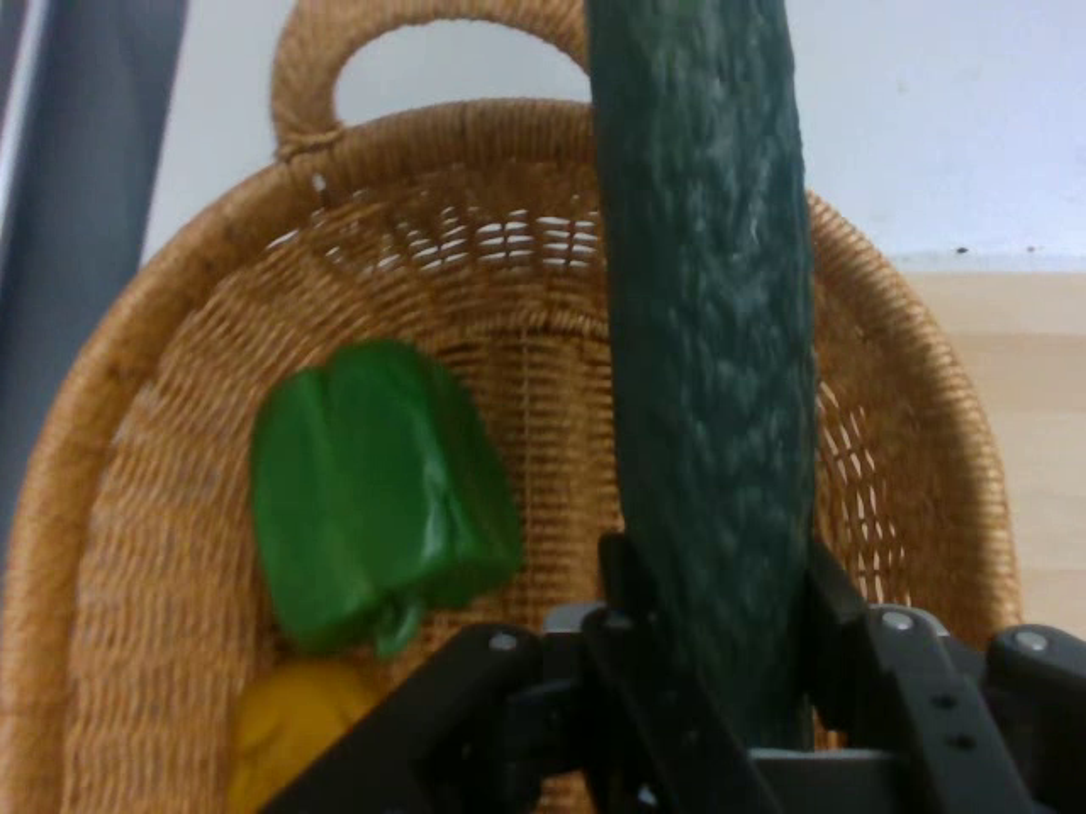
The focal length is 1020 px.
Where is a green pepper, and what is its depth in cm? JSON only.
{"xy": [382, 490], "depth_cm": 28.1}
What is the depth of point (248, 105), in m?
0.40
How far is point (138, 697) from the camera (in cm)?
31.6
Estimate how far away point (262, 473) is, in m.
0.29
